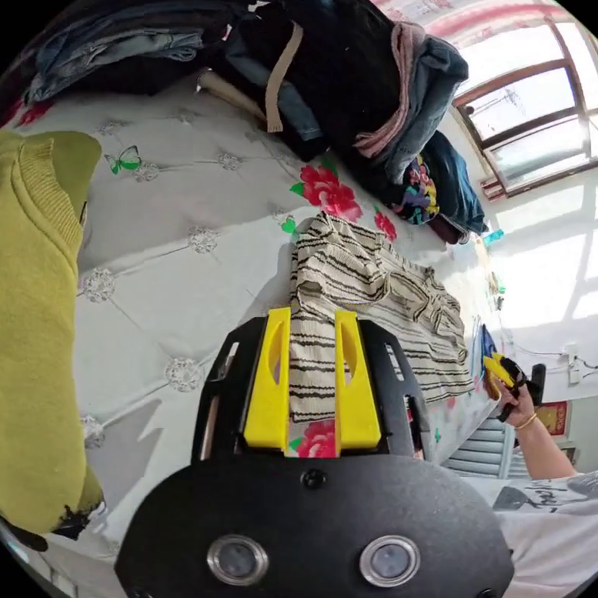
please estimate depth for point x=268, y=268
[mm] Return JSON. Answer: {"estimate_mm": 274}
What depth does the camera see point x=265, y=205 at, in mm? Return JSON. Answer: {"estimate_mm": 296}
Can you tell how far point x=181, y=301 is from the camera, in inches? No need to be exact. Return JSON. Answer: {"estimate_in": 8}
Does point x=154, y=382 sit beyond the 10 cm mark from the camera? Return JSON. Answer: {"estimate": true}
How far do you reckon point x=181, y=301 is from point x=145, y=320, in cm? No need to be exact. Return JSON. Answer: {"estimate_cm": 4}
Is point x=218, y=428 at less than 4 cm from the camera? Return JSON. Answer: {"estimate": false}
